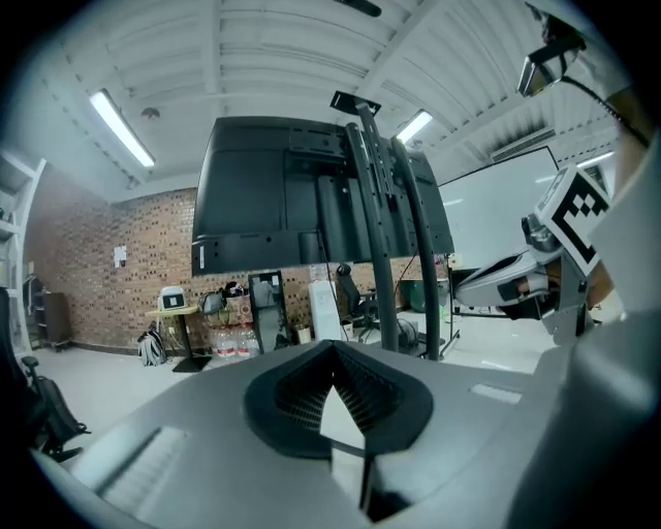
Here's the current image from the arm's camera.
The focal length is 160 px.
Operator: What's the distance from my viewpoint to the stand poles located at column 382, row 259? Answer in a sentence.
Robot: In this image, the depth of the stand poles located at column 382, row 259 is roughly 41.0 cm.
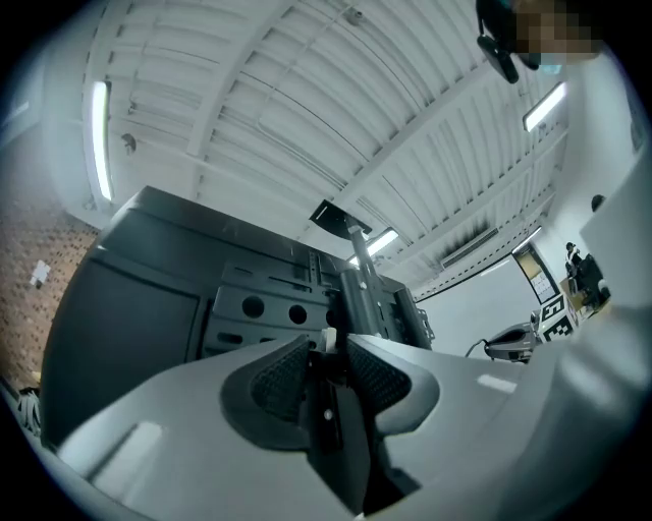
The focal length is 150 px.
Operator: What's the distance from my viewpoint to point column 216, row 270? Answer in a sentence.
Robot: In this image, the depth of point column 216, row 270 is roughly 26.2 cm.
